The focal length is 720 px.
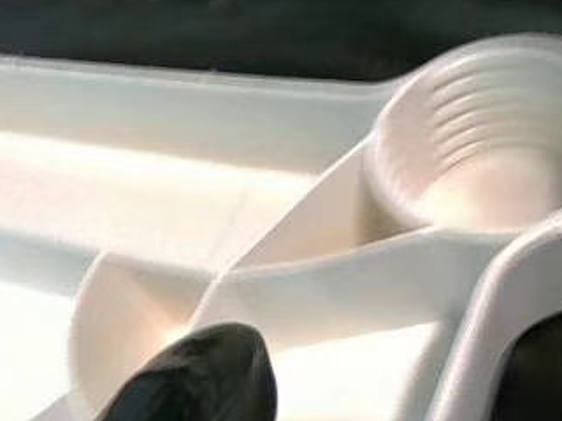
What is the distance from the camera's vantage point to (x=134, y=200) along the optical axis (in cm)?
19.8

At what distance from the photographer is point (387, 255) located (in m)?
0.13

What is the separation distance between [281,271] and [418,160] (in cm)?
4.1

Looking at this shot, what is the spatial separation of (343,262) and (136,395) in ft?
0.22

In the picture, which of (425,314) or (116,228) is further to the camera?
(116,228)

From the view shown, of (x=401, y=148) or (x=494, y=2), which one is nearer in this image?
(x=401, y=148)

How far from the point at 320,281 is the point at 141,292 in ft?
0.16

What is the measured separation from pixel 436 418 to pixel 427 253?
0.03 metres

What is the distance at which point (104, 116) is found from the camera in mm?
219

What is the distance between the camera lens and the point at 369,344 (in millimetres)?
138

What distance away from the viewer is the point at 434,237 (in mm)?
130

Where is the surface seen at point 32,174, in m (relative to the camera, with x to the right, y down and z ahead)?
(-0.072, -0.010, 0.223)

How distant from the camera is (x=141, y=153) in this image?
21.2cm

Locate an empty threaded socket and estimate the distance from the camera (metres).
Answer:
[501, 151], 0.153 metres

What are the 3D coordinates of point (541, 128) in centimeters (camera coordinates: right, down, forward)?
(5.6, -1.8, 14.8)

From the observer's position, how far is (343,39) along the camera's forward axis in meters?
0.21

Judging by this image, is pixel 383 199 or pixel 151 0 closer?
pixel 383 199

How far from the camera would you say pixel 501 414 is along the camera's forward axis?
122 millimetres
